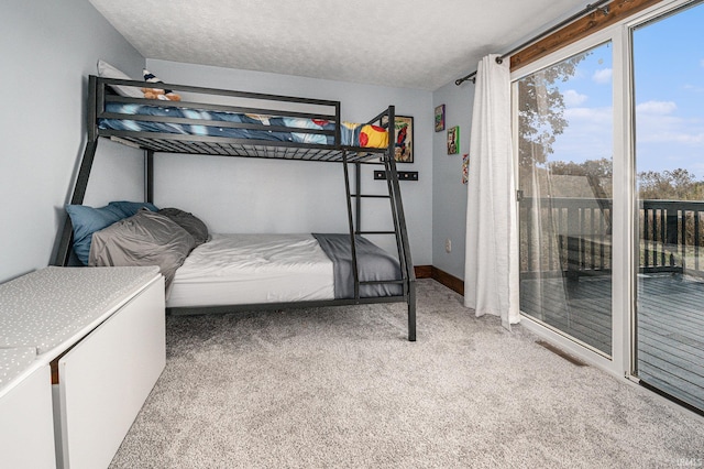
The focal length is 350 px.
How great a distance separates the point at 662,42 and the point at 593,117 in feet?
1.59

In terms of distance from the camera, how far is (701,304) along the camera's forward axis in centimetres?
166

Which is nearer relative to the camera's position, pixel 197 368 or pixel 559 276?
pixel 197 368

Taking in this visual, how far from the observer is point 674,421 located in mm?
1559

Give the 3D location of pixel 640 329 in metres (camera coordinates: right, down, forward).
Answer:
(1.59, 0.52, 1.94)

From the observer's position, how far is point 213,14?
8.14 feet

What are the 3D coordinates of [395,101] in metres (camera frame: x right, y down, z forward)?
(0.50, -1.53, 4.07)

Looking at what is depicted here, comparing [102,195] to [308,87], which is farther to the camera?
[308,87]

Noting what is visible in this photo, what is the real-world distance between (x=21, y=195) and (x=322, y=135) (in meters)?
1.73

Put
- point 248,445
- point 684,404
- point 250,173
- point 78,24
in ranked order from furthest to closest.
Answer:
point 250,173 > point 78,24 > point 684,404 > point 248,445

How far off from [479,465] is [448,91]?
11.7ft

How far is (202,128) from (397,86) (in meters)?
2.44

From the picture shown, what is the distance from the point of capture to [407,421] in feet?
5.08

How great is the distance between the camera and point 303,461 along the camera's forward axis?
130 cm

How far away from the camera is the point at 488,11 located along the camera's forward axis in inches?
94.2

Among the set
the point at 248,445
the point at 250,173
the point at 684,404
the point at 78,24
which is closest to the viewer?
the point at 248,445

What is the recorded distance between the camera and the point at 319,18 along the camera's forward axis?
8.25ft

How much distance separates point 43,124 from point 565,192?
3.16m

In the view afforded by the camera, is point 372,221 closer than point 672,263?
No

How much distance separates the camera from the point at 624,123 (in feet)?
6.39

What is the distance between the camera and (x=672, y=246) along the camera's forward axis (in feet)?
5.75

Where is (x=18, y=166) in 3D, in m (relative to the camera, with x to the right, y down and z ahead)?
(-1.61, -0.33, 1.70)

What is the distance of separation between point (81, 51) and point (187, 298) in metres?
1.72
